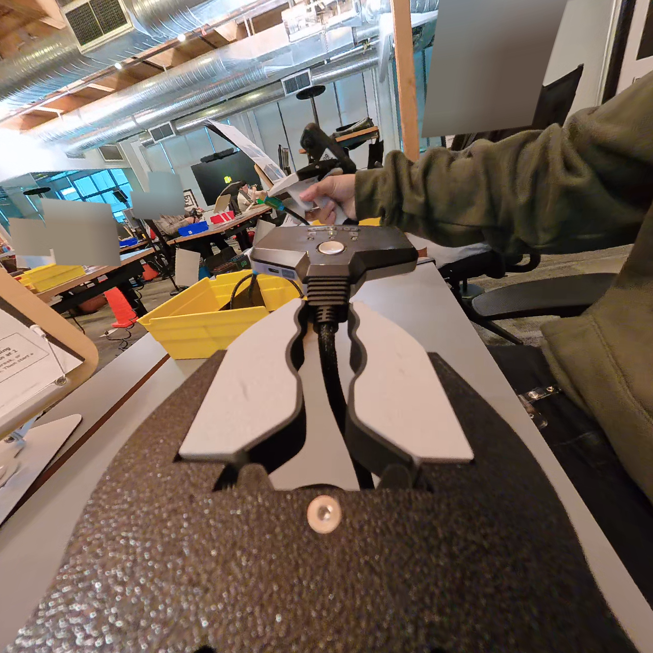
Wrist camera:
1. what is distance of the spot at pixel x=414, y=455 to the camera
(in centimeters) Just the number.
6.3
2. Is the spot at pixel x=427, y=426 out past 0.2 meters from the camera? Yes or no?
no
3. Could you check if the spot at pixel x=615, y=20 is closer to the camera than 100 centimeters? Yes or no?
no
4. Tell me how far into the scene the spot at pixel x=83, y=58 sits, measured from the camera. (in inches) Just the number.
117.5
